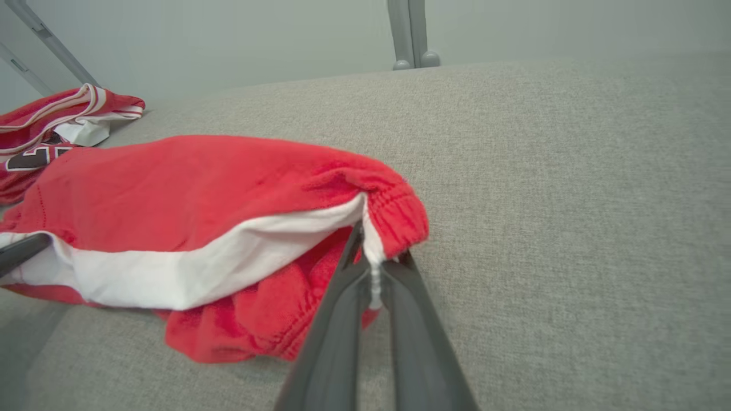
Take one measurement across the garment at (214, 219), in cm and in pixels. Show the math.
Actual size ≈ 11.3 cm
Edges: (214, 136), (214, 362)
Size in the image = 362 - 136 = 226 px
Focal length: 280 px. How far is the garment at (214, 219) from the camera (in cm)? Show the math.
Depth = focal length · actual size / size in the image = 280 · 11.3 / 226 = 14.0 cm
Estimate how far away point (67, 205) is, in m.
0.190
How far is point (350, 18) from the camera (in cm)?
54.0
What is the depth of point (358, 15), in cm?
53.3
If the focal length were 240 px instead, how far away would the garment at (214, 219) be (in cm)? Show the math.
Depth = focal length · actual size / size in the image = 240 · 11.3 / 226 = 12.0 cm
